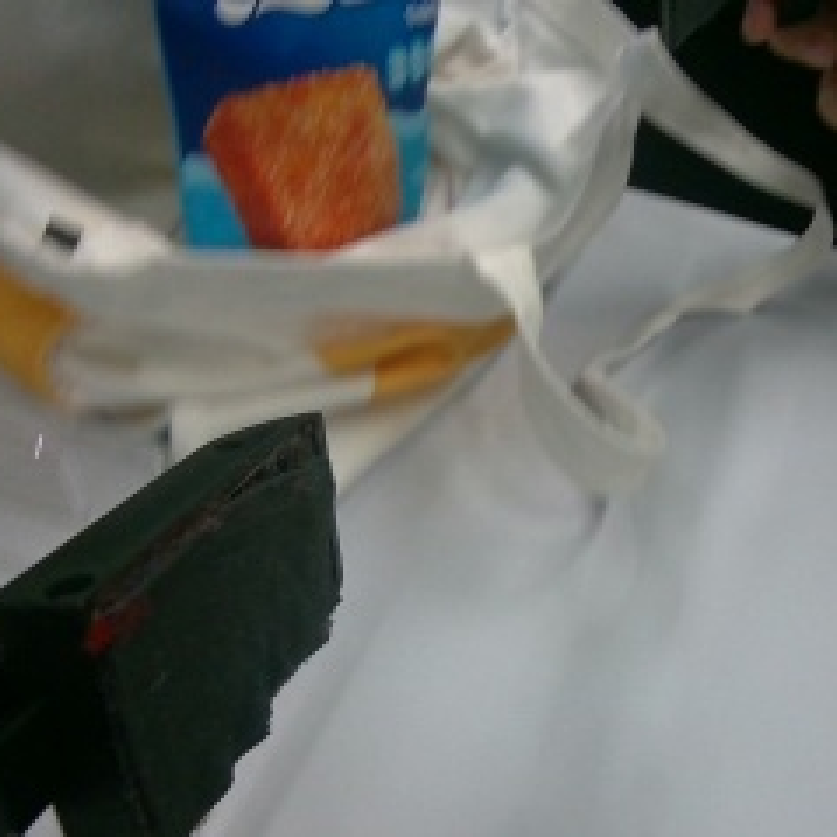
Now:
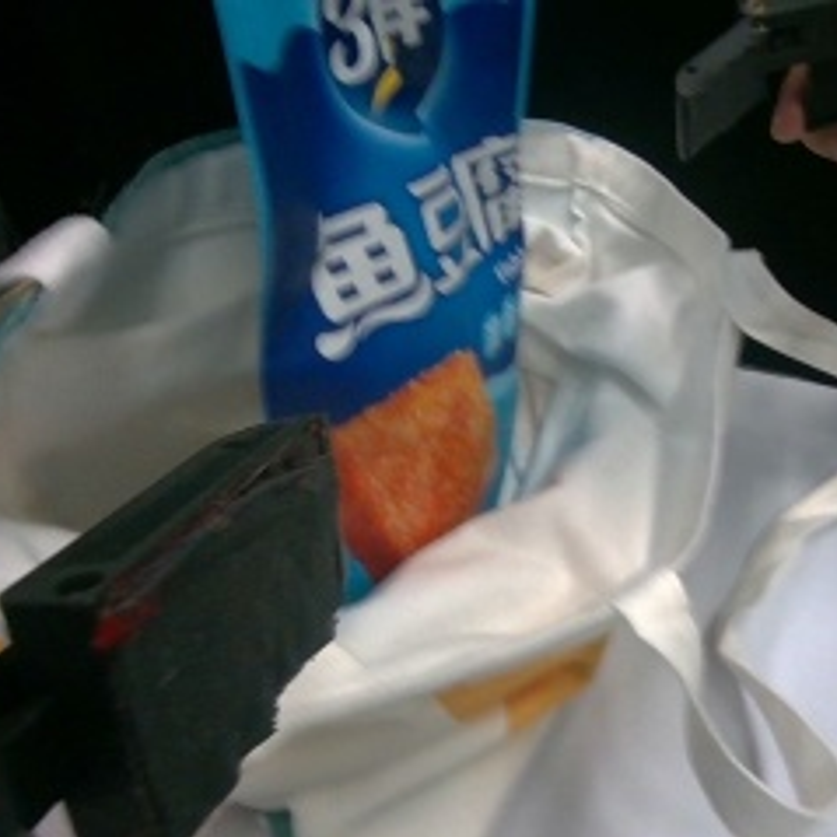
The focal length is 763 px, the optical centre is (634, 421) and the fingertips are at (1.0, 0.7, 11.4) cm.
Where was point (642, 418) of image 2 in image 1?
[542, 195]
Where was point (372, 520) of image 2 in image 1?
[269, 205]
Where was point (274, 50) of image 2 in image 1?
out of view
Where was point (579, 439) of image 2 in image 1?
[482, 203]
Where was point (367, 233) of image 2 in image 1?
out of view
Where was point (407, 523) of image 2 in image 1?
[305, 222]
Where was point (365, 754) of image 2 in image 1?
[238, 379]
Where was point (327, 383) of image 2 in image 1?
[220, 42]
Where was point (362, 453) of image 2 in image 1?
[261, 135]
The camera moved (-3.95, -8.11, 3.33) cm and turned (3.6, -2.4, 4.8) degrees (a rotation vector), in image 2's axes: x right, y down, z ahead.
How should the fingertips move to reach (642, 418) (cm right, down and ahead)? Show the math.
In image 1: (542, 195)
Lens distortion: small
Without the rotation = (542, 195) rotated by (-3.6, 2.4, -4.8) degrees = (559, 254)
Shift in y = 254 - 418 = -164 px
Pixels from centre = 254 - 421 = -167 px
Depth = (focal length * move down - pixels from centre * move ahead) / shift = (763 * (-8.11) - (-167) * 3.33) / (-164) = (-6187.93 - (-556.11)) / (-164) = -5631.82 / (-164) = 34.3 cm
Right of the camera = (x - centre x) * depth / focal length = (642 - 634) * 34.3 / 763 = 0.4 cm
Down from the camera = (y - centre y) * depth / focal length = (418 - 421) * 34.3 / 763 = -0.1 cm
From the fingertips = (right, down, depth) - fingertips = (0.4, -0.1, 34.3) - (1.0, 0.7, 11.4) = (-0.6, -0.8, 22.9) cm
Would the fingertips close on that exact spot? no
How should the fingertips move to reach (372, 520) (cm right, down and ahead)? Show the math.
In image 1: (269, 205)
Lens distortion: small
Without the rotation = (269, 205) rotated by (-3.6, 2.4, -4.8) degrees = (298, 288)
Shift in y = 288 - 520 = -232 px
Pixels from centre = 288 - 421 = -133 px
Depth = (focal length * move down - pixels from centre * move ahead) / shift = (763 * (-8.11) - (-133) * 3.33) / (-232) = (-6187.93 - (-442.89)) / (-232) = -5745.04 / (-232) = 24.8 cm
Right of the camera = (x - centre x) * depth / focal length = (372 - 634) * 24.8 / 763 = -8.5 cm
Down from the camera = (y - centre y) * depth / focal length = (520 - 421) * 24.8 / 763 = 3.2 cm
From the fingertips = (right, down, depth) - fingertips = (-8.5, 3.2, 24.8) - (1.0, 0.7, 11.4) = (-9.5, 2.5, 13.4) cm
Would the fingertips close on that exact spot? no
